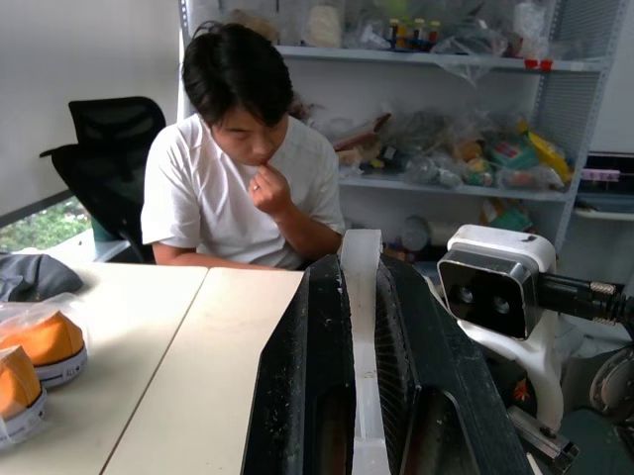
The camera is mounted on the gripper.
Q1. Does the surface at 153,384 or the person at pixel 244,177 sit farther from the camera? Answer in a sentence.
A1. Between the person at pixel 244,177 and the surface at 153,384, the one that lies farther from the camera is the person at pixel 244,177.

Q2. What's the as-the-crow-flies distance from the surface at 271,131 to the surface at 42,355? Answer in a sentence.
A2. Measured point to point, the surface at 271,131 and the surface at 42,355 are 54.0 cm apart.

